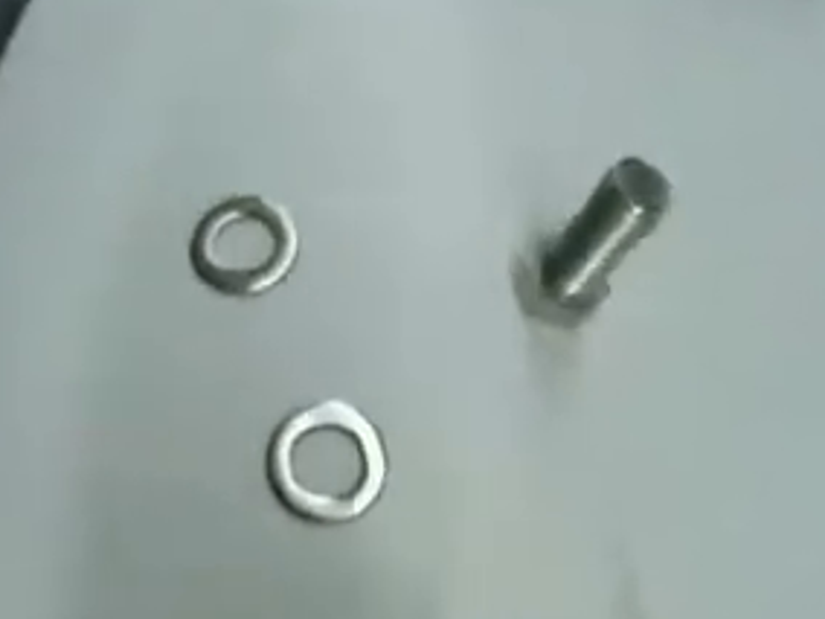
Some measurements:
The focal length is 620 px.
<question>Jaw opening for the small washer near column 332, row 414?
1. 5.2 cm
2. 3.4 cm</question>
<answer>2. 3.4 cm</answer>
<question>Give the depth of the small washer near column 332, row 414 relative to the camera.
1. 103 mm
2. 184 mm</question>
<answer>2. 184 mm</answer>
